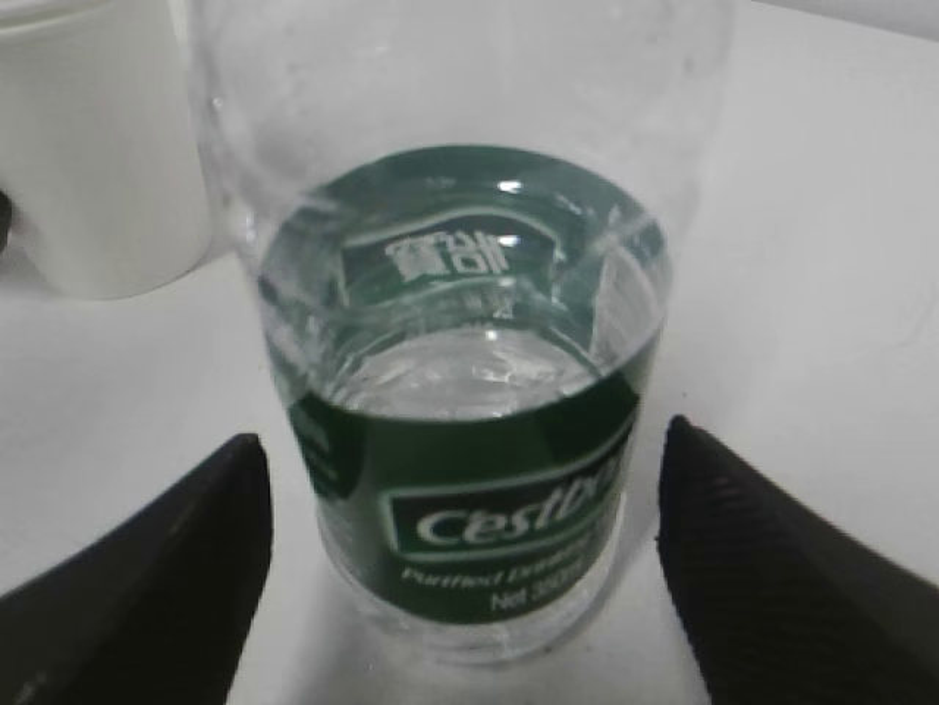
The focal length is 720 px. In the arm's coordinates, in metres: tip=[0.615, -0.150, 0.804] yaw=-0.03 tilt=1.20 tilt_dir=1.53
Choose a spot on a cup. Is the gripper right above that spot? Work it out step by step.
Cup: at (103, 184)
Spot straight below the gripper: (460, 583)
Offset right in the image ≈ -0.093 m
Offset up in the image ≈ 0.096 m
Image right, in the arm's axes = (cos(yaw), sin(yaw)) = (cos(-0.03), sin(-0.03)) = (1.000, -0.030)
Image up, in the arm's axes = (-sin(yaw), cos(yaw)) = (0.030, 1.000)
Move = offset right * image right + offset up * image up = -0.093 * (1.000, -0.030) + 0.096 * (0.030, 1.000) = (-0.090, 0.099) m
New position = tip + move = (0.615, -0.150) + (-0.090, 0.099) = (0.525, -0.051) m
Length of the move = sqrt((-0.090)^2 + 0.099^2) = 0.134 m
Lined up (within 0.02 m)? 0.134 >= 0.02, so no
